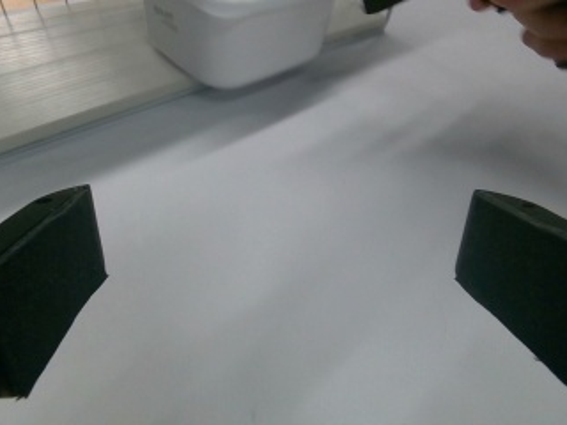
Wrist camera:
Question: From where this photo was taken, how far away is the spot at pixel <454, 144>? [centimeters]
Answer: 30.1 cm

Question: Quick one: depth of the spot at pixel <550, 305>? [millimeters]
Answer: 75 mm

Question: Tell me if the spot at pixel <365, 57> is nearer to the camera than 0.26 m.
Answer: no

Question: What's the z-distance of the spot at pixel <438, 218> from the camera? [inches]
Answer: 9.6 in

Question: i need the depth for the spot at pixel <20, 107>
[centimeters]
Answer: 22.5 cm

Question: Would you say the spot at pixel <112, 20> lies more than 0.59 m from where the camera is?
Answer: no

